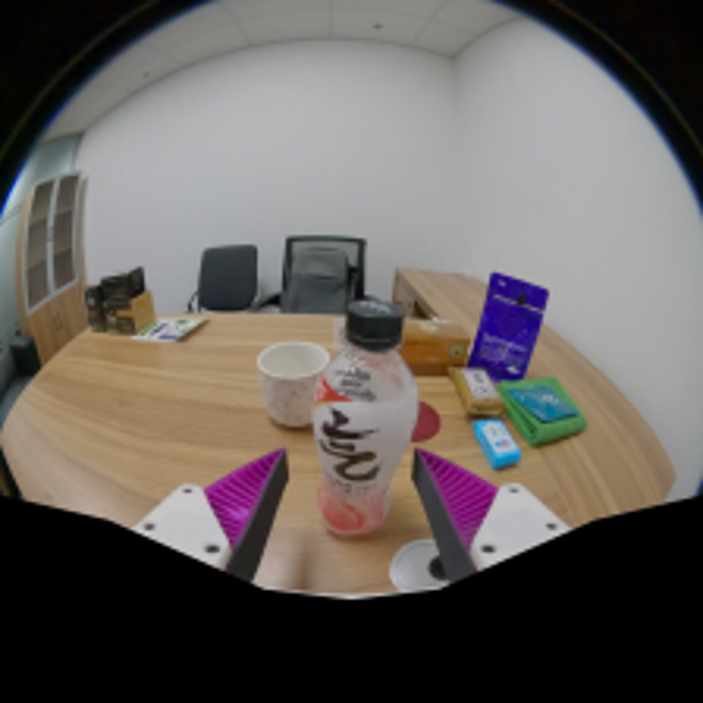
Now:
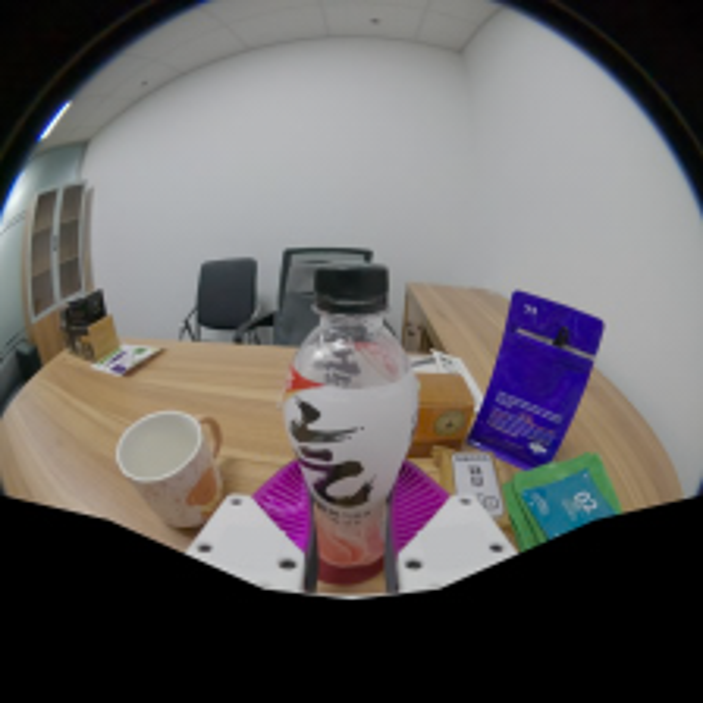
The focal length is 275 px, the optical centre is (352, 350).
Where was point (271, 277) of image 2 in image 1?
[272, 262]
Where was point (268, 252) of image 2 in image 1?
[266, 239]
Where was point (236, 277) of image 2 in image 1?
[239, 263]
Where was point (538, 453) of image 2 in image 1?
[513, 373]
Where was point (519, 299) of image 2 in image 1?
[494, 277]
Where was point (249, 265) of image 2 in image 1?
[251, 251]
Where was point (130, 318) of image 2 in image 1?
hidden
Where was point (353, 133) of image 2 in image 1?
[347, 132]
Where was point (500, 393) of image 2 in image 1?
[485, 335]
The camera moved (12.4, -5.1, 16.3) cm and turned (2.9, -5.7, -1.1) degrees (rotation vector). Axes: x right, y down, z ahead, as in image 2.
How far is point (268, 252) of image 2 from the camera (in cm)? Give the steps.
Same point in image 1: (266, 239)
Lens distortion: too large to triangulate
Depth by eye ≈ 150.1 cm
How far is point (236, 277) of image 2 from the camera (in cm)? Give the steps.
Same point in image 1: (239, 263)
Lens distortion: too large to triangulate
Depth by eye ≈ 133.6 cm
